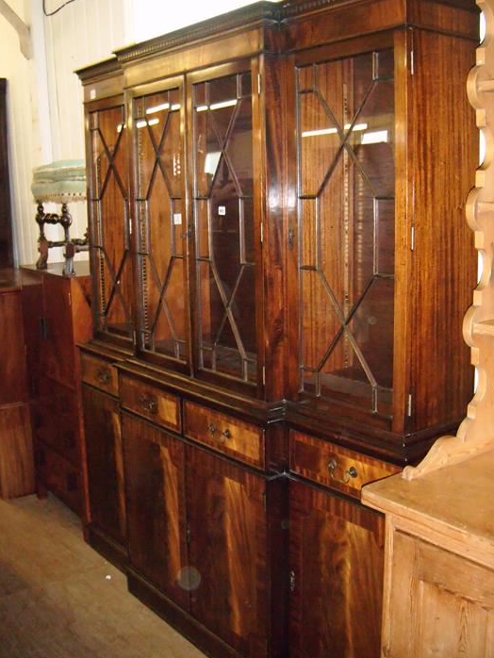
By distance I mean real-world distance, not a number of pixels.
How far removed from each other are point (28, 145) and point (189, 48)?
3024mm

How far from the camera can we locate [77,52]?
4.14 m

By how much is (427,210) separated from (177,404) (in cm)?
113

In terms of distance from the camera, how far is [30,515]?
3.68m

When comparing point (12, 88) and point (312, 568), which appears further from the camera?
point (12, 88)

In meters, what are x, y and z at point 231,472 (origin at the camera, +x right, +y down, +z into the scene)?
(-0.05, 0.45, 2.23)

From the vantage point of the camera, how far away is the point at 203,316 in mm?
2357

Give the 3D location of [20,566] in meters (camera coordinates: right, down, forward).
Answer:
(-1.00, 1.05, 3.16)

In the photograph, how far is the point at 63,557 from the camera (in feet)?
10.6

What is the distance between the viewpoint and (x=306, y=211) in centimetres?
203

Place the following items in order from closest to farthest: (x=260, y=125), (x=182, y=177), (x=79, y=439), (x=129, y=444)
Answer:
(x=260, y=125) → (x=182, y=177) → (x=129, y=444) → (x=79, y=439)

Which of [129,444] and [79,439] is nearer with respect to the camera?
[129,444]

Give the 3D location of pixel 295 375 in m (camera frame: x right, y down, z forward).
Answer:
(0.14, 0.14, 2.09)

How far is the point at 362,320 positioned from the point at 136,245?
1.07 meters

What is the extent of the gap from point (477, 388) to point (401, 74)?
0.76 metres

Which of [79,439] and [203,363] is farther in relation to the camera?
[79,439]

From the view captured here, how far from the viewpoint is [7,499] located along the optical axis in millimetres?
3859

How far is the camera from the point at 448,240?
1800 mm

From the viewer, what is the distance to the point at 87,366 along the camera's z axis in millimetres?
3159

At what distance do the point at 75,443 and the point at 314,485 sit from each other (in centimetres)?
161

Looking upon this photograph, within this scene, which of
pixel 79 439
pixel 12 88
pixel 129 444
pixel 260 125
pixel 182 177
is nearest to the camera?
pixel 260 125

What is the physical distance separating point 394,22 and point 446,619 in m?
1.32

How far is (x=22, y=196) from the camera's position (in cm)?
513
